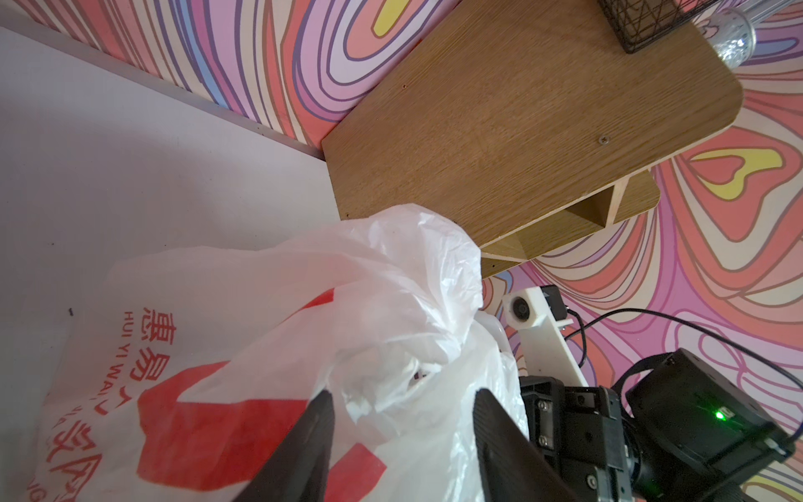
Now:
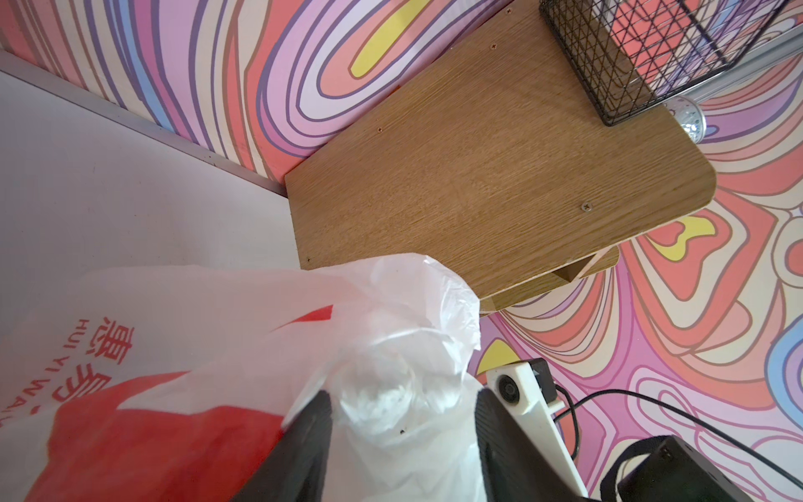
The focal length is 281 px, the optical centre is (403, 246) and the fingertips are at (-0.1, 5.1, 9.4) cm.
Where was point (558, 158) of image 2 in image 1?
[577, 94]
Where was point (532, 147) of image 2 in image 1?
[551, 85]
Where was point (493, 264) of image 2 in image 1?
[512, 204]
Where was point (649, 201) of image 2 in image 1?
[669, 126]
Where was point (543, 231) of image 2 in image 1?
[561, 168]
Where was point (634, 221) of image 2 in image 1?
[651, 149]
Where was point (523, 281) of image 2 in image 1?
[540, 217]
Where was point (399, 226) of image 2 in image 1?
[425, 177]
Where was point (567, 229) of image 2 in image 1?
[584, 163]
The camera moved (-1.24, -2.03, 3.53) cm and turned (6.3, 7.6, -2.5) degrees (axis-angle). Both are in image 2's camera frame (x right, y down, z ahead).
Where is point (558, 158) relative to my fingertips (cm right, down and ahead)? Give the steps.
Same point in image 1: (577, 94)
Lens distortion: small
Corrected for the turn = (577, 94) rotated by (-6.3, -7.6, 2.5) degrees = (527, 146)
Parallax in x = 527 - 558 = -31 px
Pixels from centre = 527 - 403 = 124 px
Depth = (focal length · move right - pixels from centre · move ahead) / parallax = (281 · (-1.24) - 124 · 3.53) / (-31) = (-348.44 - 437.72) / (-31) = -786.16 / (-31) = 25.4 cm
Right of the camera ≈ 14.0 cm
Down from the camera ≈ -7.5 cm
Offset = (right, down, depth) - fingertips = (14.0, -7.5, 25.4) - (-0.1, 5.1, 9.4) = (14.1, -12.6, 16.0) cm
Between the fingers? no
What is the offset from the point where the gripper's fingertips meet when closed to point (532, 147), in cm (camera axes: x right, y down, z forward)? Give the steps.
Same point in image 1: (551, 85)
Lens distortion: small
Corrected for the turn = (551, 85) rotated by (-6.3, -7.6, 2.5) degrees = (506, 136)
Parallax in x = 506 - 532 = -26 px
Pixels from centre = 506 - 403 = 103 px
Depth = (focal length · move right - pixels from centre · move ahead) / parallax = (281 · (-1.24) - 103 · 3.53) / (-26) = (-348.44 - 363.59) / (-26) = -712.03 / (-26) = 27.4 cm
Right of the camera ≈ 12.5 cm
Down from the camera ≈ -9.1 cm
Offset = (right, down, depth) - fingertips = (12.5, -9.1, 27.4) - (-0.1, 5.1, 9.4) = (12.6, -14.2, 18.0) cm
Between the fingers? no
